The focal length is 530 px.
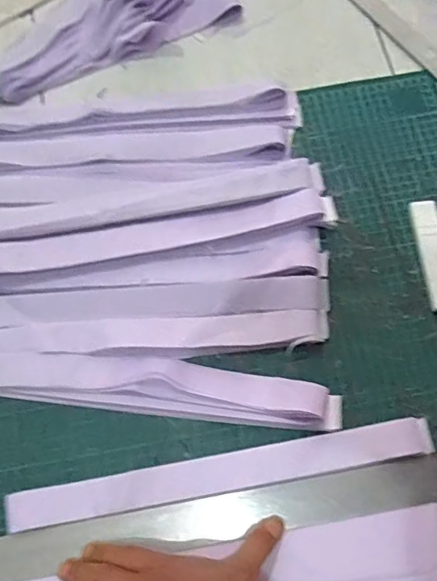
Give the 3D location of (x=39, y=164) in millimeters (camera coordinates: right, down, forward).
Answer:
(-188, -131, 577)

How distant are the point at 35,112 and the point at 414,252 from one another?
437 mm

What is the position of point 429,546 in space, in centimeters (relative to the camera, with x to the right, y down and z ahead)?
(17.8, 21.6, 43.0)

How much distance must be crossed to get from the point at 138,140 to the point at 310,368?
11.95 inches

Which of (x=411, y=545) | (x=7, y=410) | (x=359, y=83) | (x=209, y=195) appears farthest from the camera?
(x=359, y=83)

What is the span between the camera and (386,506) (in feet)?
1.462

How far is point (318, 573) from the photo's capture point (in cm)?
42.8

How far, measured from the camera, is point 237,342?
504 mm

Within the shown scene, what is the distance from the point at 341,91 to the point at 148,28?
0.765 ft

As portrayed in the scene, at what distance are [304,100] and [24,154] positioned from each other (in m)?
0.310

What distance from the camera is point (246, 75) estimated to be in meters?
0.628

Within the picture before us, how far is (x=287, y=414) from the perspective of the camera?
46.8 centimetres

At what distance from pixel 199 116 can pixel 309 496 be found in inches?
16.11

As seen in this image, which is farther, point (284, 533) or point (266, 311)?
point (266, 311)

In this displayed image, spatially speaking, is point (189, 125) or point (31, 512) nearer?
point (31, 512)

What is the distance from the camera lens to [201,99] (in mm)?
610

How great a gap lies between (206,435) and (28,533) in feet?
0.559

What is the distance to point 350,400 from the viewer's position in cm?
48.6

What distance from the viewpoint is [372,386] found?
48.9cm

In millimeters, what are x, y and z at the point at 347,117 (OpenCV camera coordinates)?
(144, -190, 601)

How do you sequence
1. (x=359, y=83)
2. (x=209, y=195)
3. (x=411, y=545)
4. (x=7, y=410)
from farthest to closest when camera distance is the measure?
1. (x=359, y=83)
2. (x=209, y=195)
3. (x=7, y=410)
4. (x=411, y=545)

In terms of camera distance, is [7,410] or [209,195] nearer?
[7,410]

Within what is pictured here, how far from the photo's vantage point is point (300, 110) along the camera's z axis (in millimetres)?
601
